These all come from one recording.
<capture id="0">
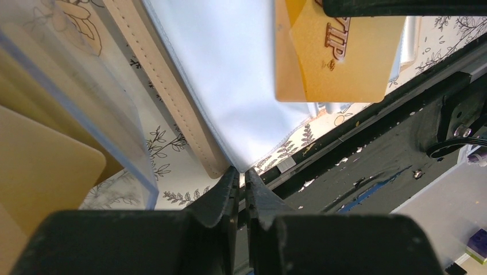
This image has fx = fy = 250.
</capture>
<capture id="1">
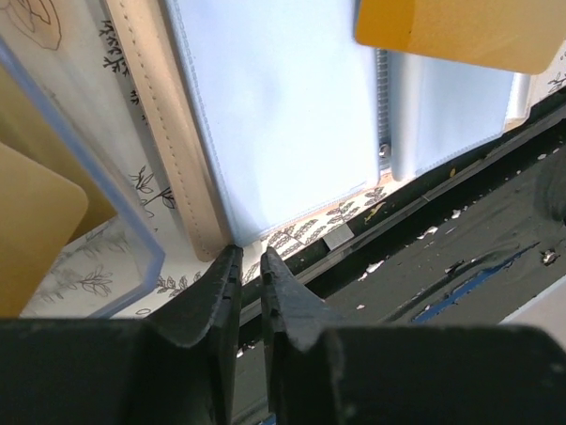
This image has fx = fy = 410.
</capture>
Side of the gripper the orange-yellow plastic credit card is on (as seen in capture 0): right
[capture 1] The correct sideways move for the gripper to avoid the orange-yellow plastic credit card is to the left.
